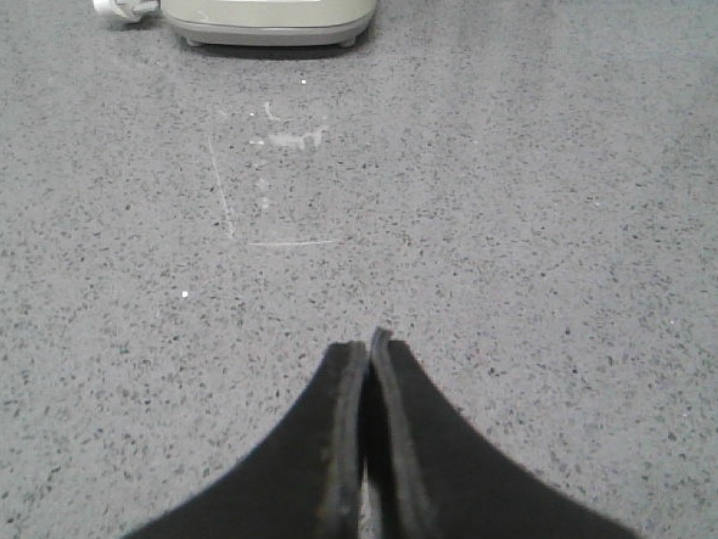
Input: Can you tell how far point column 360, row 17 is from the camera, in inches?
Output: It's roughly 15.7 inches from the lens.
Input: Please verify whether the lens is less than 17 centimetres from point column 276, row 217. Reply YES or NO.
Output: NO
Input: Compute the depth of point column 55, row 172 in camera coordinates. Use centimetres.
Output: It's about 32.5 centimetres away.
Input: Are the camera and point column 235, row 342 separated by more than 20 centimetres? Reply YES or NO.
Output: YES
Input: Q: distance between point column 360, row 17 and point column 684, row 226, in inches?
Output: 9.5 inches or so.
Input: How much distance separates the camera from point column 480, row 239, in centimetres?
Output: The depth is 29.3 centimetres.
